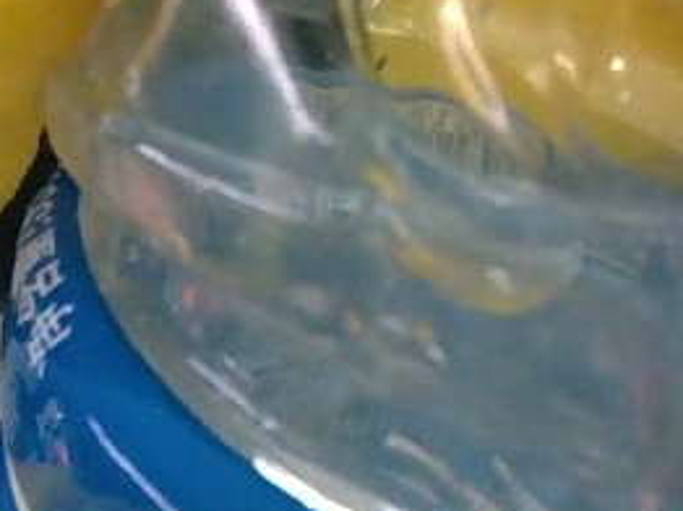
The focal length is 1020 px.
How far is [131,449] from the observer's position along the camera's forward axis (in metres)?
0.054

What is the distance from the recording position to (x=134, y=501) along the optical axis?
2.13 inches

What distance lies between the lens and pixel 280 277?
53 millimetres

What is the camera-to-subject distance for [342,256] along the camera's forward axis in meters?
0.053

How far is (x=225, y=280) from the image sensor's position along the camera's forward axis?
0.176 feet
